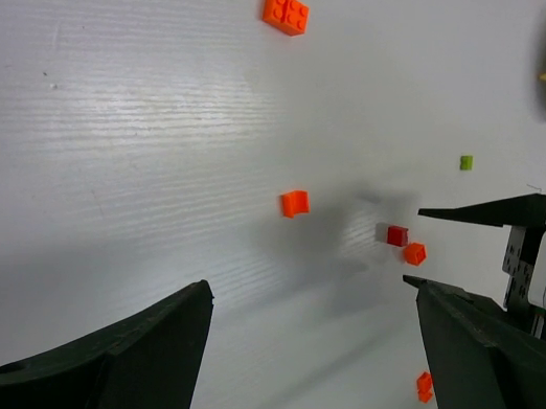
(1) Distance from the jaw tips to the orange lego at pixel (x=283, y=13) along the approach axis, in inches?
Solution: about 7.1 in
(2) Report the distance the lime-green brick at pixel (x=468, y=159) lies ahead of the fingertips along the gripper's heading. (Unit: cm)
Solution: about 26.7 cm
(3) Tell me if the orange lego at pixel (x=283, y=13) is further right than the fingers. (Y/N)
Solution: N
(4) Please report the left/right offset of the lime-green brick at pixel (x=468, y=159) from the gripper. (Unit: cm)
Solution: 15.6 cm to the right
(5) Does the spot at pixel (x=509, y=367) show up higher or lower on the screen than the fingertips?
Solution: lower
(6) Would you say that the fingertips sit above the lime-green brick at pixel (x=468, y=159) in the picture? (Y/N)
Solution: N
